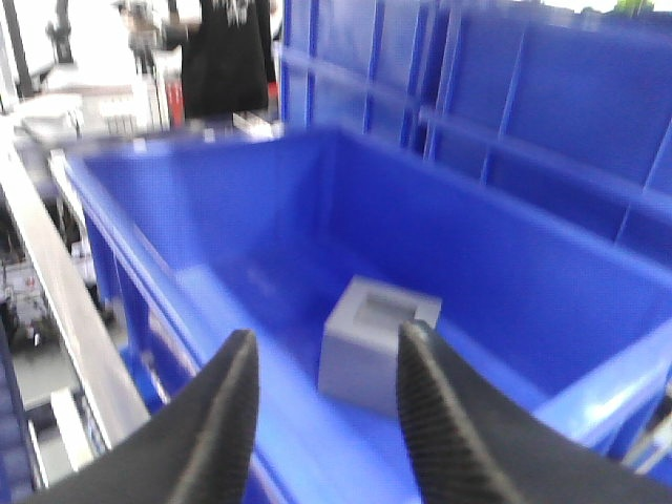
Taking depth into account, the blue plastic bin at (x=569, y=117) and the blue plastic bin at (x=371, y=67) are 370 mm apart.
